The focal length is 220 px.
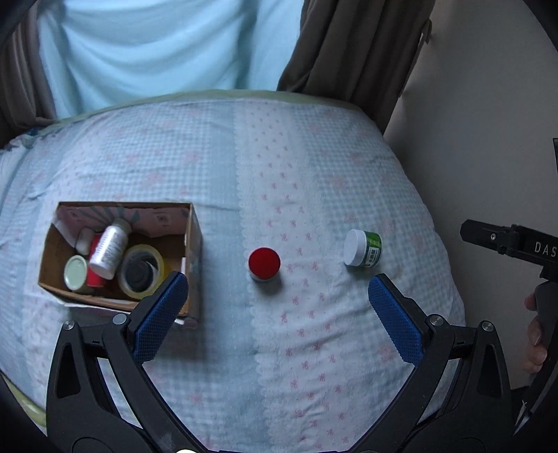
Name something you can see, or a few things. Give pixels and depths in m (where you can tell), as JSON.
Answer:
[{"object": "red-capped jar", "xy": [264, 262], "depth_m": 0.338}, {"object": "green-labelled jar", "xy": [363, 248], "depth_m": 0.350}, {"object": "brown cardboard box", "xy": [194, 244]}]

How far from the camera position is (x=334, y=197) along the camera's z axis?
47.3cm

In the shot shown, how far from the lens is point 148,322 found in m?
0.068

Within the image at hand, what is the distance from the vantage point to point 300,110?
2.067 feet

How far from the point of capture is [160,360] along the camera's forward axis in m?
0.247

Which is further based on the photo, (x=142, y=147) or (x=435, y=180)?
(x=435, y=180)

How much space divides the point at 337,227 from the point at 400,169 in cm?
35.2

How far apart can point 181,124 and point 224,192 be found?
282 mm

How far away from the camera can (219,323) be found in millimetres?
305

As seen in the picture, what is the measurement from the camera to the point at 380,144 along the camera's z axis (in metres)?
0.633

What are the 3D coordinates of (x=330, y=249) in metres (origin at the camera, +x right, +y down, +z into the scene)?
(0.098, 0.070, 0.406)

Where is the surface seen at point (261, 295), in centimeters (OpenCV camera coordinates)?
(-3.1, 13.8, 34.6)

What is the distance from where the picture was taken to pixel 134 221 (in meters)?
0.315

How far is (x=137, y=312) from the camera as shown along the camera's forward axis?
7.2 cm

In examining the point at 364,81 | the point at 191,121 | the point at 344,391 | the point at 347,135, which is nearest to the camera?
the point at 344,391

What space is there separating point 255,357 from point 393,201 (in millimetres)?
468

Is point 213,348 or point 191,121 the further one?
point 191,121

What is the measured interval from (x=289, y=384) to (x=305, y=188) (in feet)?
1.286
